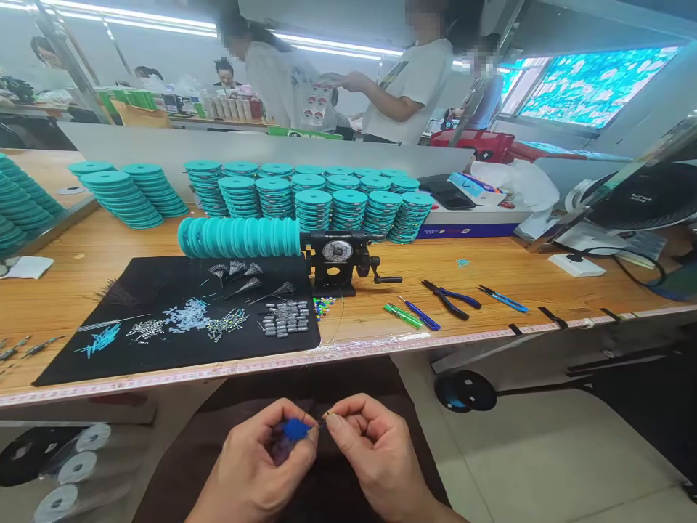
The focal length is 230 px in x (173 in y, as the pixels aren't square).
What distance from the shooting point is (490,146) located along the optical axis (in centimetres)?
97.3

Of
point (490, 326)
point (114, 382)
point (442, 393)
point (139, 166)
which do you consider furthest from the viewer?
point (442, 393)

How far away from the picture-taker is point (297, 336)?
36.9cm

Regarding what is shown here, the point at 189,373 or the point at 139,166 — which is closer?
the point at 189,373

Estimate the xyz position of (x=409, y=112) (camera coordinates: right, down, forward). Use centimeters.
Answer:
(26.6, -86.4, 98.1)

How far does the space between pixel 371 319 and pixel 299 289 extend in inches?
6.13

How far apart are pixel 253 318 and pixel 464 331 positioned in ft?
1.235

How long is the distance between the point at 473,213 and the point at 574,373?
4.565 feet

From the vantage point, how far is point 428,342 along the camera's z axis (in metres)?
0.398

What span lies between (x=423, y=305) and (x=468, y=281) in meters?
0.161

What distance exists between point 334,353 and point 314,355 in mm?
31

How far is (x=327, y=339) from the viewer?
37.8 cm

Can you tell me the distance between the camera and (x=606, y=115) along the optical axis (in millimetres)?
1691

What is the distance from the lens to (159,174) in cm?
52.3

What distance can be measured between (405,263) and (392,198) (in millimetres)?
213

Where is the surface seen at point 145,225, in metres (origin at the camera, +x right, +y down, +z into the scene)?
(-0.527, -0.124, 0.568)

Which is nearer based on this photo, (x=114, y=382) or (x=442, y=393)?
(x=114, y=382)

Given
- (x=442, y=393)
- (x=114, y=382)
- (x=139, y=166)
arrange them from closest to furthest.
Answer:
(x=114, y=382)
(x=139, y=166)
(x=442, y=393)

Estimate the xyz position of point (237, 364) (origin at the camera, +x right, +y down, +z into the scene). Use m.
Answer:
(-0.161, 0.197, 0.330)

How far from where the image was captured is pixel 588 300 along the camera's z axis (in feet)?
1.819

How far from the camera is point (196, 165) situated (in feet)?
1.682

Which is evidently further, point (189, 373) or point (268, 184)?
point (268, 184)

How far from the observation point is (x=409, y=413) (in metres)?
0.472
